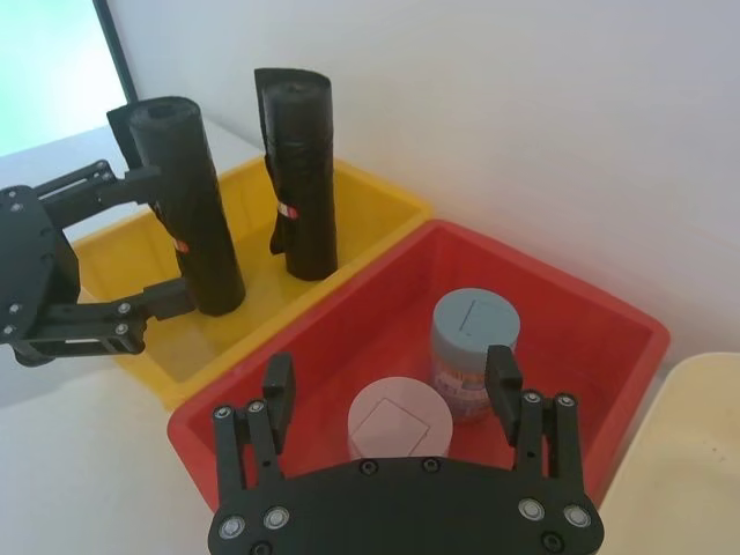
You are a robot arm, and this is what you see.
Question: I want the depth gap: how far behind the pink-lidded jar located at 399,421 is the blue-lidded jar located at 474,334?
[A] 3.9cm
[B] 1.9cm
Answer: [A] 3.9cm

Question: depth of point 528,21 relative to point 278,437, how much more
[A] 7.7cm
[B] 14.7cm
[C] 4.0cm
Answer: [B] 14.7cm

Question: Depth to point 142,61, please.
[A] 36.6cm
[B] 140.8cm
[C] 71.8cm
Answer: [C] 71.8cm

Question: 30cm — is point 28,187 closer than that to the camera?
[A] Yes
[B] No
Answer: [A] Yes

Question: Does the camera see point 652,64 from a shorter distance than point 436,291?
[A] Yes
[B] No
Answer: [A] Yes

